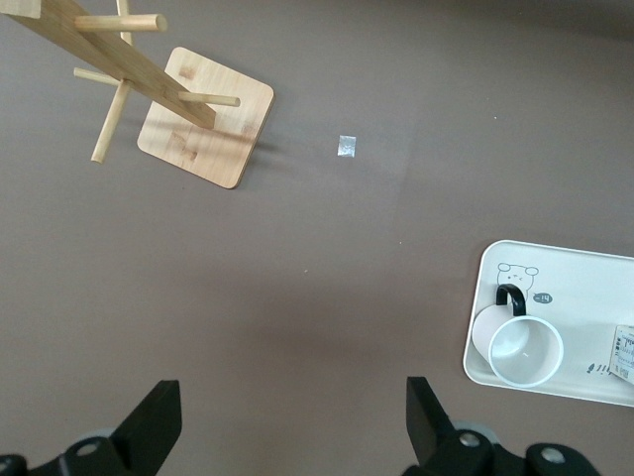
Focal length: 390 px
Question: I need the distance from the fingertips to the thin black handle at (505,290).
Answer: The fingertips are 439 millimetres from the thin black handle at (505,290).

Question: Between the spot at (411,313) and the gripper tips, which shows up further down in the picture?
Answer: The gripper tips are further down in the picture.

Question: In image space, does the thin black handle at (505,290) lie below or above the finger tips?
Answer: In the photo, the thin black handle at (505,290) is above the finger tips.

